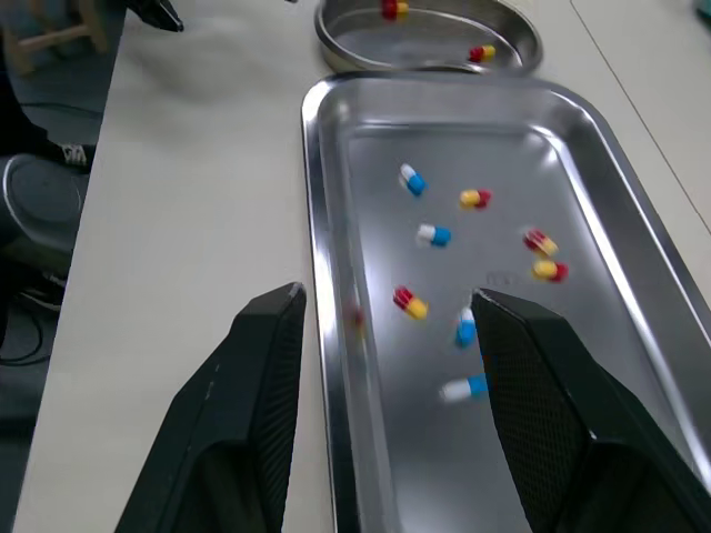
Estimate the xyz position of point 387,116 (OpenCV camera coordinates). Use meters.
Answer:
(0.021, -0.103, 0.292)

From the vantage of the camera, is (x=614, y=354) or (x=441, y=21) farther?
(x=441, y=21)

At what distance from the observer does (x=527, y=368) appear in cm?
7.4

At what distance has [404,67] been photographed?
32.9 cm

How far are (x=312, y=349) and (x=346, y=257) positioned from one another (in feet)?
0.181

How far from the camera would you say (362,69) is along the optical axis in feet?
0.987

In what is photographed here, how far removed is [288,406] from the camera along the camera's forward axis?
0.077 metres

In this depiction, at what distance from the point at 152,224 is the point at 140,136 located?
0.068 m

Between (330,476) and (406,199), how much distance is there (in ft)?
0.537

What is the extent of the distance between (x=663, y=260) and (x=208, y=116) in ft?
0.958

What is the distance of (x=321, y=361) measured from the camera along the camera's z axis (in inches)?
7.32

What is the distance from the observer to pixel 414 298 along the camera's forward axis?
0.763 feet

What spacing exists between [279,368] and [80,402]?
159mm

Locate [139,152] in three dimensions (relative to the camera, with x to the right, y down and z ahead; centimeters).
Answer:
(-12.9, -6.9, 25.7)

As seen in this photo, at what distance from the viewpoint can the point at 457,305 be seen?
23.4 centimetres

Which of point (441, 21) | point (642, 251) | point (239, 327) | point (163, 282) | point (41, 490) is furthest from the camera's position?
point (441, 21)

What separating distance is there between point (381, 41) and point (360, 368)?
265mm

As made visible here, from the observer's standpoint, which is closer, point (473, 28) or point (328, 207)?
point (328, 207)

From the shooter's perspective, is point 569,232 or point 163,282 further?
point 569,232

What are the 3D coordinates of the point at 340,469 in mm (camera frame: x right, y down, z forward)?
(-6, 76, 166)

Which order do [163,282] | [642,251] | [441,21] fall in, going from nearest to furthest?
[163,282], [642,251], [441,21]

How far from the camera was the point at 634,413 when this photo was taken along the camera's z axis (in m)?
0.061

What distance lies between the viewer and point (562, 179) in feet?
0.975
